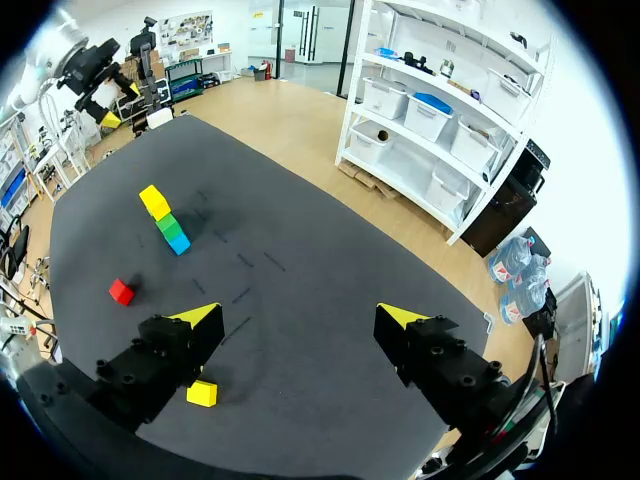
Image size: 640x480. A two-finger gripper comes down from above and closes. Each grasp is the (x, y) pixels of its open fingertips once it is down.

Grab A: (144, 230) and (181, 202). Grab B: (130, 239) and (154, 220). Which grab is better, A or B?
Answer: A

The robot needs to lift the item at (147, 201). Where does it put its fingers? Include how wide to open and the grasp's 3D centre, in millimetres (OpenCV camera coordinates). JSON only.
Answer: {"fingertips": [[149, 224], [174, 204]], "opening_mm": 56, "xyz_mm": [-240, -31, 290]}

